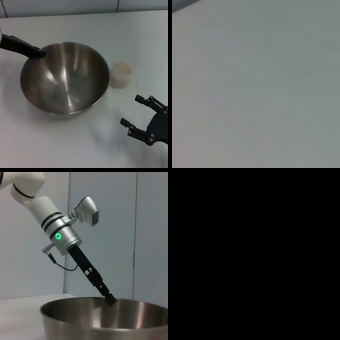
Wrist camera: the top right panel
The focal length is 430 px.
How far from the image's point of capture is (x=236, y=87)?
32.0cm

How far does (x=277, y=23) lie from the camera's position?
35.9cm

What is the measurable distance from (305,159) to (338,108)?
0.159 ft

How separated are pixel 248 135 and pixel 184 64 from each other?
0.245ft

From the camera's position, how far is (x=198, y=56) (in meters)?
0.333

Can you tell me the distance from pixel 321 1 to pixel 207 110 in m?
0.145

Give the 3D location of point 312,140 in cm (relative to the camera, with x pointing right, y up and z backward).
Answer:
(3.9, -3.9, -29.9)

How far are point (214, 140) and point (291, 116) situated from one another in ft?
0.182

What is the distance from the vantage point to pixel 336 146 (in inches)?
11.71

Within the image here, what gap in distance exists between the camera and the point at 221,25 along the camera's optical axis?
0.352 meters

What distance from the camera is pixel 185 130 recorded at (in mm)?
298

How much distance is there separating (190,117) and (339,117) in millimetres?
104

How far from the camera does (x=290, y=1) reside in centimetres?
37.4

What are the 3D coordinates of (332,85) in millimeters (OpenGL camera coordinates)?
(58, -1, -326)

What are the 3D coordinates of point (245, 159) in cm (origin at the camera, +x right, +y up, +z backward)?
(-0.7, -4.9, -28.9)

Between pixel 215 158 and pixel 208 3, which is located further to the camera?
pixel 208 3

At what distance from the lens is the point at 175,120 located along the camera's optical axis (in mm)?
302

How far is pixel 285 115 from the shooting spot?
30.9cm

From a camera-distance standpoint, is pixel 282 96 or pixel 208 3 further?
pixel 208 3
